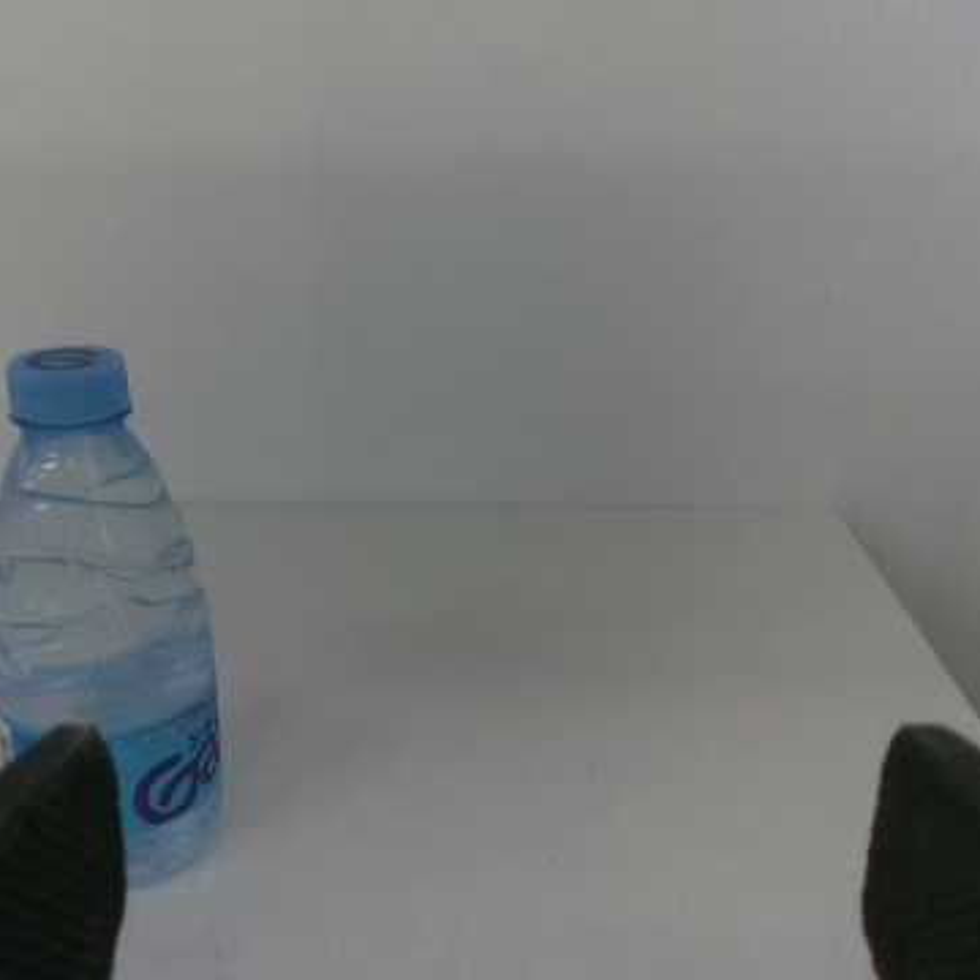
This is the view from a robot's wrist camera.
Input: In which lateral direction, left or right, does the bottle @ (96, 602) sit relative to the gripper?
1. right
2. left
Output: 2
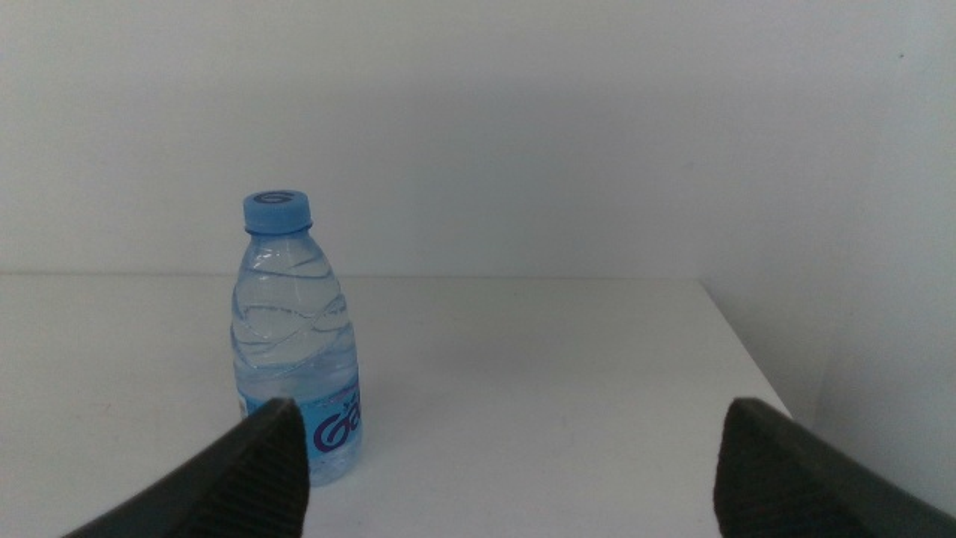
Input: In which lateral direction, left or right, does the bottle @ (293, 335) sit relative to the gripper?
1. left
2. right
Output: 1
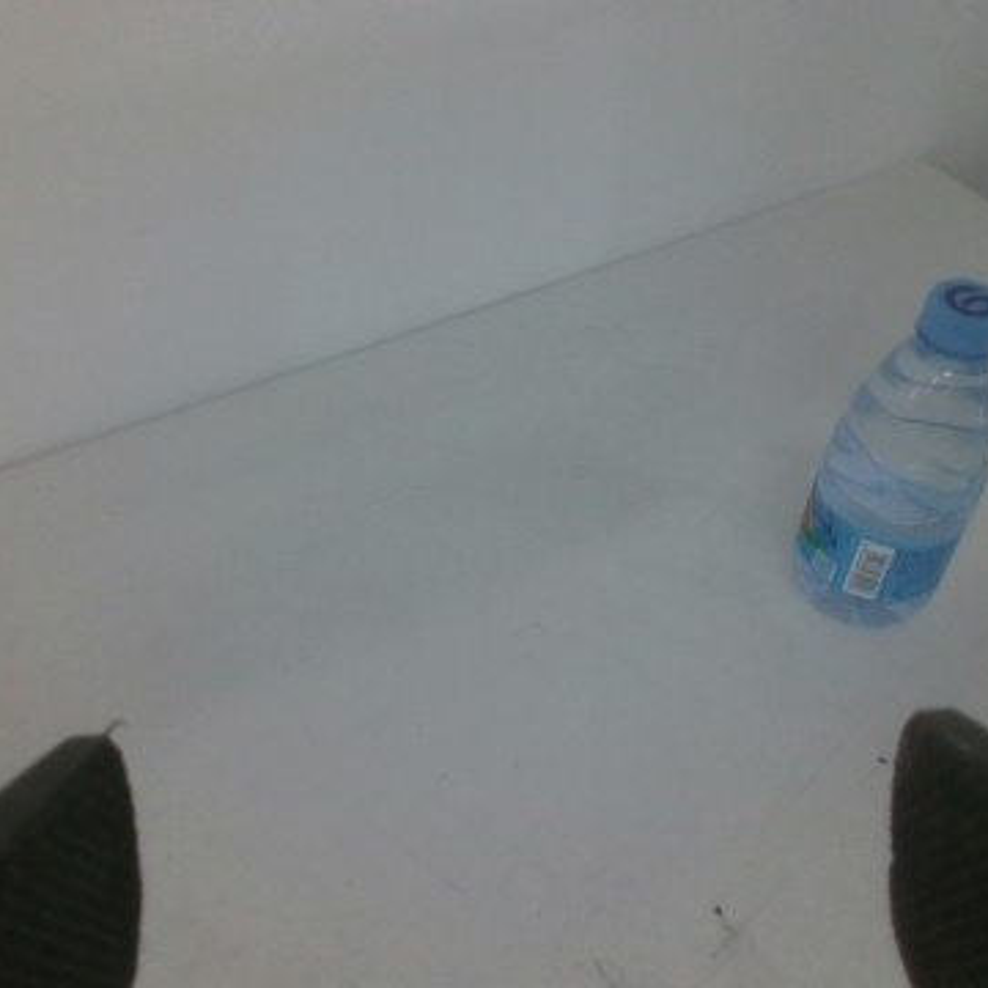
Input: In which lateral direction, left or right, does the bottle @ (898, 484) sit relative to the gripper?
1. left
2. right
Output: 2
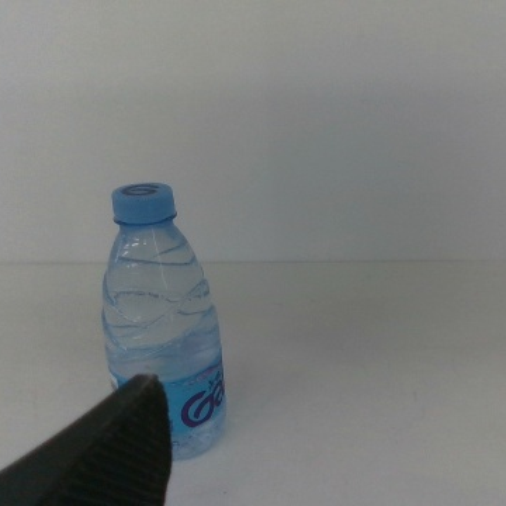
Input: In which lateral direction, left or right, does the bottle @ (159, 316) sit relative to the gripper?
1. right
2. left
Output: 2
